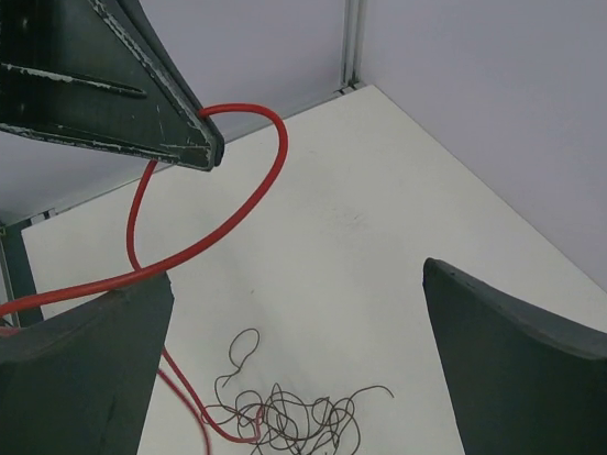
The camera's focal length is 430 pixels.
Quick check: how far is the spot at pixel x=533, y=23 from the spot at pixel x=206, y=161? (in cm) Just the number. 53.2
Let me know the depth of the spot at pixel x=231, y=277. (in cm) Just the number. 62.9
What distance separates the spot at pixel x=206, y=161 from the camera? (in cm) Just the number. 16.8
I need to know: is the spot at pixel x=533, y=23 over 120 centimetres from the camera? No.
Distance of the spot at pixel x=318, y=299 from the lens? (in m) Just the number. 0.608
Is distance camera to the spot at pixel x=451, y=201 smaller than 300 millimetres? No.
